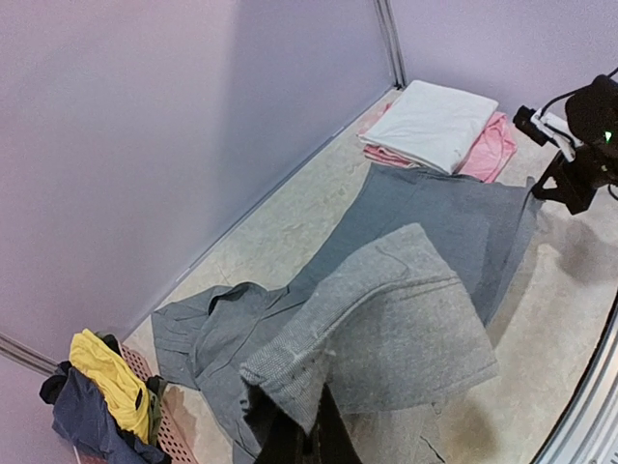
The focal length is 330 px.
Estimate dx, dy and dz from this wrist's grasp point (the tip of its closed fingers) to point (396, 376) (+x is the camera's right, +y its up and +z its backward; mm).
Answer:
(33, -3, -18)

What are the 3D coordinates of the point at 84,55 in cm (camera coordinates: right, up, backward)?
(-35.4, 27.3, -39.1)

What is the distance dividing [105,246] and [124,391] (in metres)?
0.286

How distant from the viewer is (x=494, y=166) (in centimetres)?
57.9

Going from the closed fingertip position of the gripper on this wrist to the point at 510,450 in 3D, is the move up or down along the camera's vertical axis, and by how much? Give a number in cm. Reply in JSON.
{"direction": "down", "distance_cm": 24.3}

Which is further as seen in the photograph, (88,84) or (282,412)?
(88,84)

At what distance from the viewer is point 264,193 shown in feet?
2.515

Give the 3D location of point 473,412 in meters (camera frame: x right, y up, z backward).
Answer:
(0.228, -0.252, -0.360)

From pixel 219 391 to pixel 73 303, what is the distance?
0.361 metres

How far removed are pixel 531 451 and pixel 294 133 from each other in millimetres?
762

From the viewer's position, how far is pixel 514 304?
1.397 feet

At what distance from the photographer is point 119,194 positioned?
1.768 ft

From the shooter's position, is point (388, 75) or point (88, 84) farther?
point (388, 75)

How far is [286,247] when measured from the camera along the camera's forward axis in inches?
25.40

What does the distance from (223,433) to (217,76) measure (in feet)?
2.078

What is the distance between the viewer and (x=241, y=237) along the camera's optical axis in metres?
0.703

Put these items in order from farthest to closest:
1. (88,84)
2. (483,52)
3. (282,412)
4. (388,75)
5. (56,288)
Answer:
(388,75) → (483,52) → (56,288) → (88,84) → (282,412)

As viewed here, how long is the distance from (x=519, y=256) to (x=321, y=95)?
55.9 centimetres

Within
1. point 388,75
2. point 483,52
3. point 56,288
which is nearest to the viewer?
point 56,288

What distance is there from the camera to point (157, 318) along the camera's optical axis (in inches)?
24.80

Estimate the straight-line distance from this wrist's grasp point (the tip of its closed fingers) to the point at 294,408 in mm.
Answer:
24

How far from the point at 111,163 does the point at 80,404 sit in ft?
1.386

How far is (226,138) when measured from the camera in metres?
0.639

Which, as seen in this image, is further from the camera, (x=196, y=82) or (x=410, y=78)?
(x=410, y=78)

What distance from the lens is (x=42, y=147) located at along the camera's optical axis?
0.408 m

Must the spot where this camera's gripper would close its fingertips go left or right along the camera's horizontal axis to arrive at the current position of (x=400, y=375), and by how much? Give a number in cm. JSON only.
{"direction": "right", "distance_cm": 3.4}

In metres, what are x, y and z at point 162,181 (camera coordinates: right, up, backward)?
(-0.278, 0.089, -0.589)
